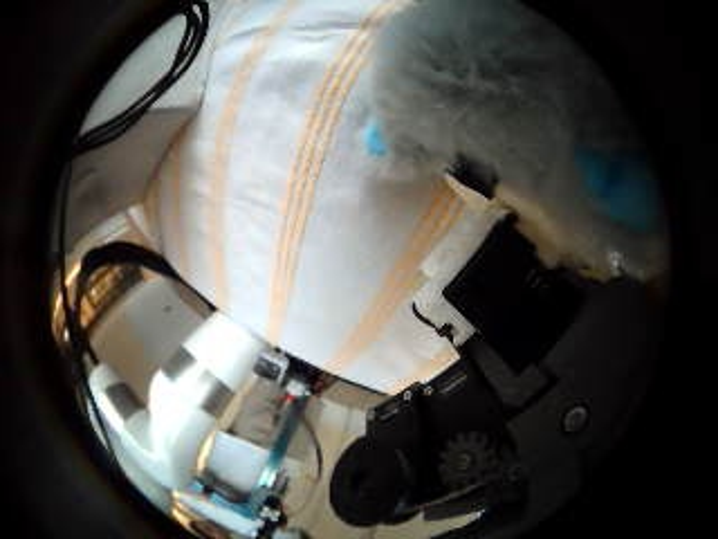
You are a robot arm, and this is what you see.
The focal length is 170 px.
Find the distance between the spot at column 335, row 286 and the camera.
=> 9.7 centimetres from the camera.
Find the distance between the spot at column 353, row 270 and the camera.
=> 8.9 centimetres from the camera.
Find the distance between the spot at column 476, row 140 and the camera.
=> 4.8 centimetres from the camera.
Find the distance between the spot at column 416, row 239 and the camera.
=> 7.4 centimetres from the camera.
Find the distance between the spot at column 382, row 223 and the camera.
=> 7.4 centimetres from the camera.
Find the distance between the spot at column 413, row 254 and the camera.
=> 7.8 centimetres from the camera.
